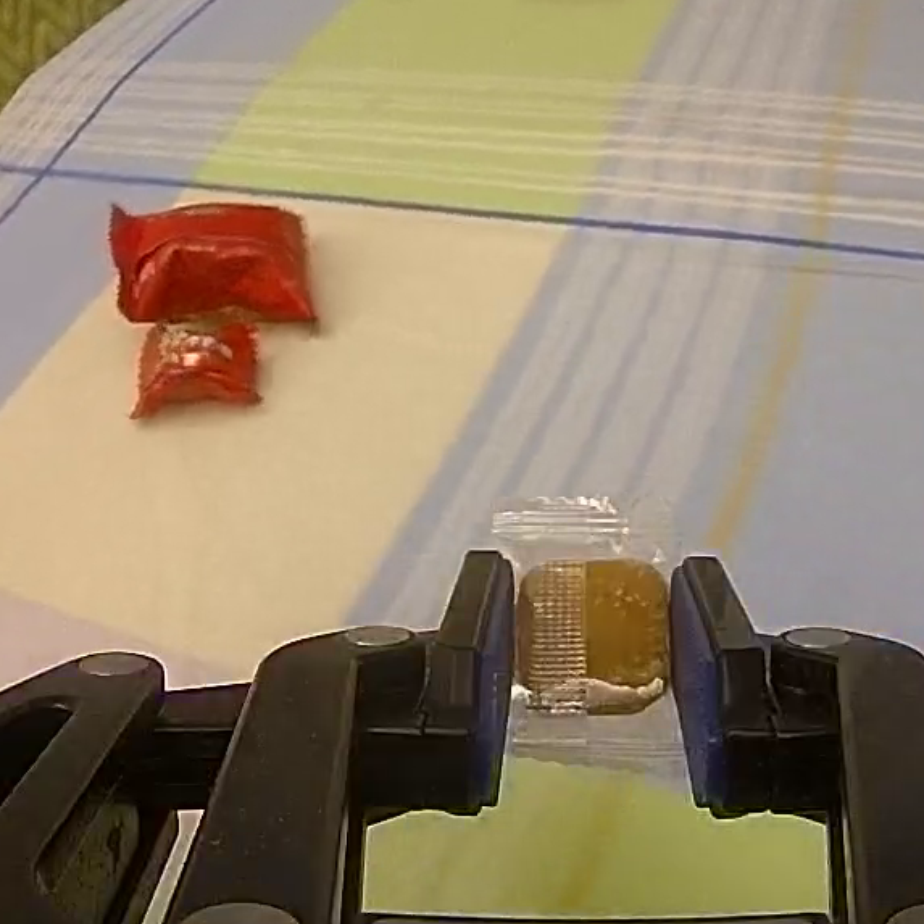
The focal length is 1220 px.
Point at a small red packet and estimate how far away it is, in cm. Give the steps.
Location: (186, 262)
Edges: (212, 203), (212, 315)
Size in pixels = 315 - 203 = 112 px
Physical size ~ 3.4 cm
Depth = focal length * physical size / size in pixels = 1220 * 3.4 / 112 = 37.0 cm
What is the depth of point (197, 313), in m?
0.34
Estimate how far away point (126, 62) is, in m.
0.51
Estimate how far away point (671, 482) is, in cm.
29.2
